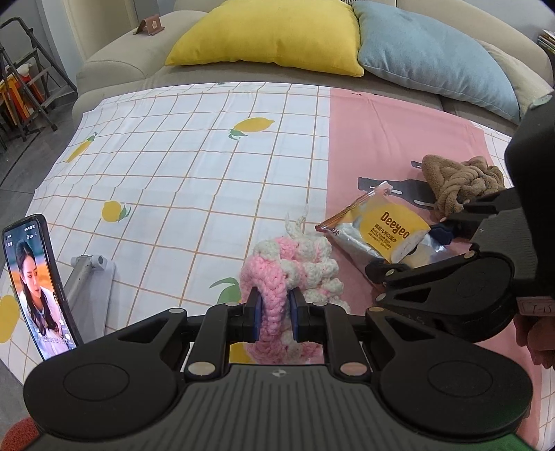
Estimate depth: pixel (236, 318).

10.2 centimeters.

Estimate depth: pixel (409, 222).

19.1 centimeters.

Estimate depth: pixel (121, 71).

52.4 centimeters.

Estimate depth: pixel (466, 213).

16.2 centimeters.

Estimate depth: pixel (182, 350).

7.8 centimeters.

